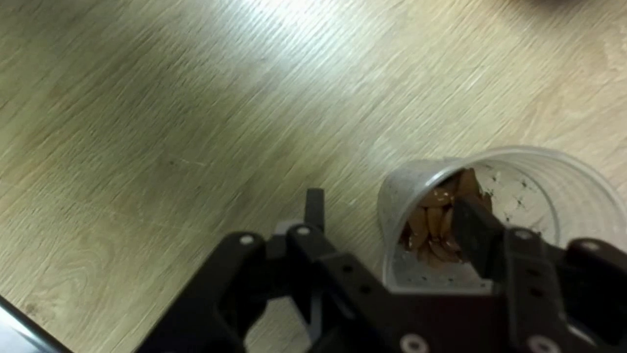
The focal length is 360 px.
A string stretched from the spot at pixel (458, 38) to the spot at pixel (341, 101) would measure 3 inches.
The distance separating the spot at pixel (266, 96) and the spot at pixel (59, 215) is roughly 7 inches.
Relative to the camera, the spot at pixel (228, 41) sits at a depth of 9 inches.
